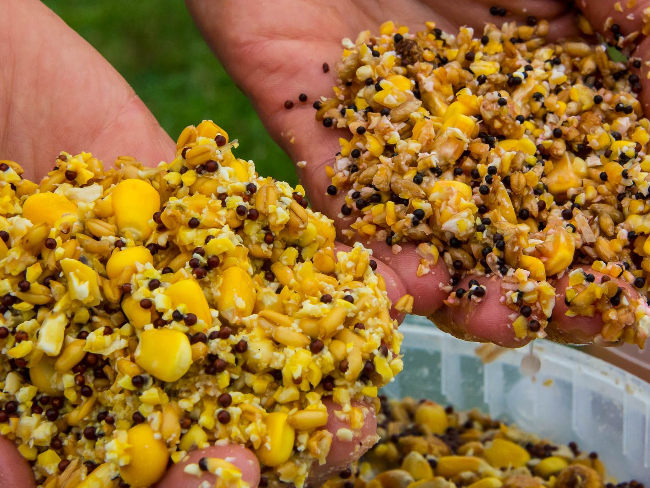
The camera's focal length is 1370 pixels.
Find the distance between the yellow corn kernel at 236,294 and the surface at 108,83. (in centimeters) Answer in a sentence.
The estimated distance from the surface at 108,83 to the yellow corn kernel at 236,294 is 9.5 centimeters.

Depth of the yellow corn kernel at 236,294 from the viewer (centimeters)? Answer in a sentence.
Along the camera's viewing axis, the yellow corn kernel at 236,294 is 29.5 centimeters out.

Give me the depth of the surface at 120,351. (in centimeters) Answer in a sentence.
The depth of the surface at 120,351 is 28.9 centimeters.

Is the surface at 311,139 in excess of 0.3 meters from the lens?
yep

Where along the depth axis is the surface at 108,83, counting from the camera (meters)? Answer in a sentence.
Along the camera's viewing axis, the surface at 108,83 is 0.364 meters out.

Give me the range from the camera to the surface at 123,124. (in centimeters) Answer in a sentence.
The camera is separated from the surface at 123,124 by 35.7 centimeters.

